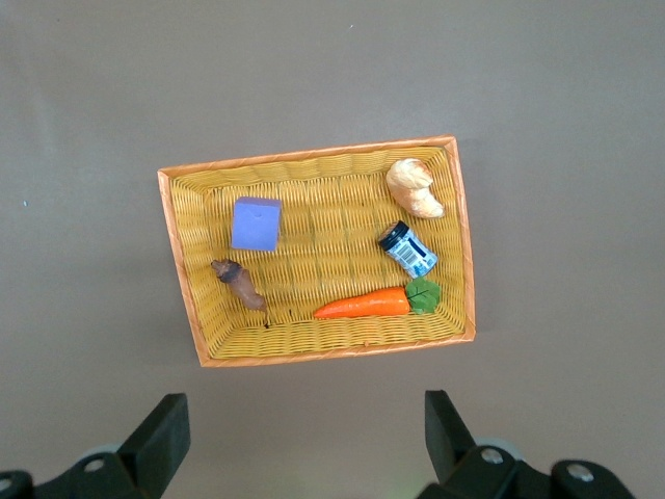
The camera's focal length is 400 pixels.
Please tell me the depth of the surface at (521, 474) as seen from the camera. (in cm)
9.9cm.
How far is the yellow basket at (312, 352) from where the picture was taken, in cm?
56.8cm.
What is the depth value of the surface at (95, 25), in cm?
56.2cm.
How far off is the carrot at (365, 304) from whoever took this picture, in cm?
59.0cm.
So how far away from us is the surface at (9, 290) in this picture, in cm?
62.5cm.
